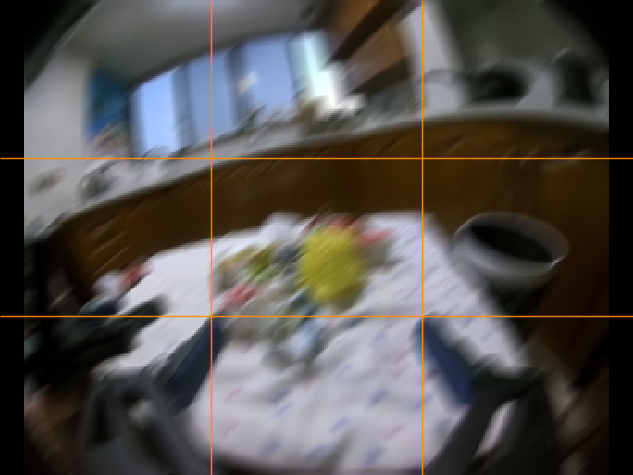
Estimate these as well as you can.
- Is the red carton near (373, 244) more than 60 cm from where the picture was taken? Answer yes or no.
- No.
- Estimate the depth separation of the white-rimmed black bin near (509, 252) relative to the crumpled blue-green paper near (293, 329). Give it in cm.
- 13.0 cm.
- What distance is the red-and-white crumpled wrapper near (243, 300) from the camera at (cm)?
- 24.2 cm.
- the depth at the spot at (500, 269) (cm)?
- 21.7 cm.
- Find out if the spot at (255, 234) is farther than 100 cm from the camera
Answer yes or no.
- No.
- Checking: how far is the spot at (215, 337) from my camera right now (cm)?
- 9.0 cm.
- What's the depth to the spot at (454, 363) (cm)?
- 6.6 cm.
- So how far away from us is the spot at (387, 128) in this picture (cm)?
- 102.6 cm.
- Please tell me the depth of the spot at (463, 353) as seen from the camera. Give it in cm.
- 6.8 cm.
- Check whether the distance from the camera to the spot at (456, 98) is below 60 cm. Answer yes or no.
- No.
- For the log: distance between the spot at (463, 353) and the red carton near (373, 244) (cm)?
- 25.2 cm.
